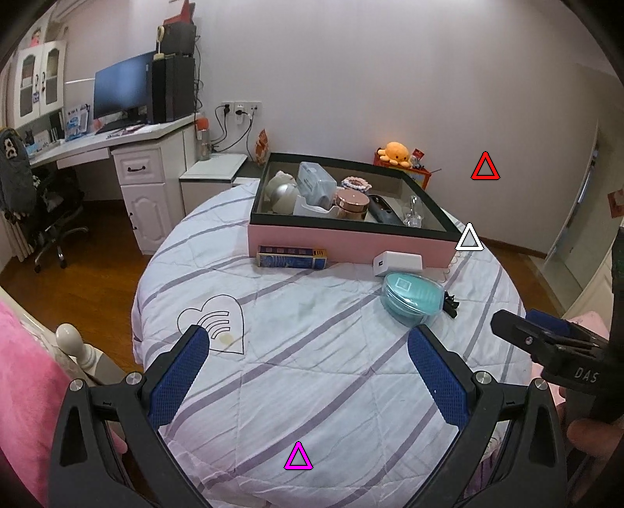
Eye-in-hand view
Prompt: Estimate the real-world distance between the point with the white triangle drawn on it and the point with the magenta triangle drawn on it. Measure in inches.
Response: 18.3

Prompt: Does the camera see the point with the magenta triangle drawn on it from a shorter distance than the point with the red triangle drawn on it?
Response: Yep

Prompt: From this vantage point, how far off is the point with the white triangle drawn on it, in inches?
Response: 15.7

